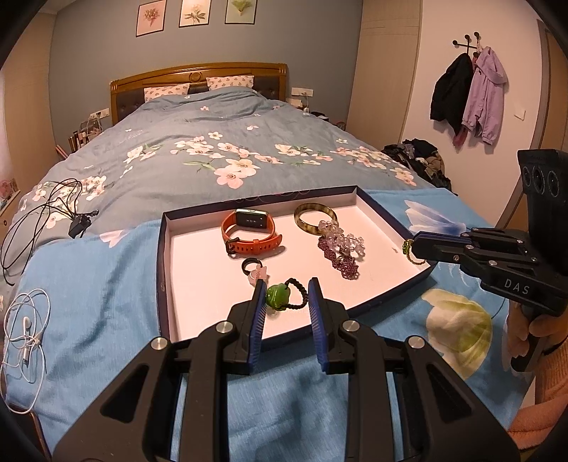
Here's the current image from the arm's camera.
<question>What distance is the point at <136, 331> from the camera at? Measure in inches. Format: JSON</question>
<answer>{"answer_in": 5.9}</answer>
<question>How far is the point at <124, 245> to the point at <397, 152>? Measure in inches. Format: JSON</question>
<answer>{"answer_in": 71.6}</answer>
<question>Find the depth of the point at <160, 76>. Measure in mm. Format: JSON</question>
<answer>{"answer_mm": 1395}</answer>
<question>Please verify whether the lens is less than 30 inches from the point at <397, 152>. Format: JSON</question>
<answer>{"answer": false}</answer>
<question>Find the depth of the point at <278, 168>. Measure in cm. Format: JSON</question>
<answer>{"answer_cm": 58.8}</answer>
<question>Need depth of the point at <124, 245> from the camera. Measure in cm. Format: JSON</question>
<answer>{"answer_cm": 22.1}</answer>
